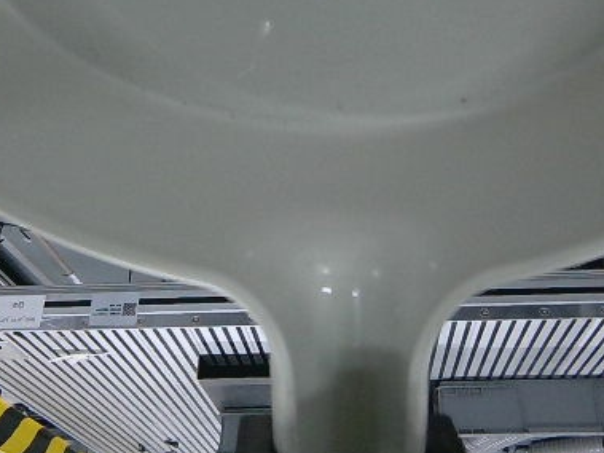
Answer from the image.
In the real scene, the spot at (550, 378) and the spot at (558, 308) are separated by 272 mm, point to point.
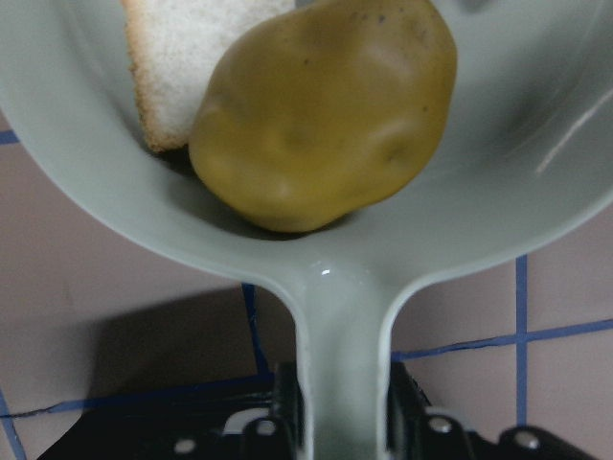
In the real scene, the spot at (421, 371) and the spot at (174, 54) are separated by 348 mm, point to point.
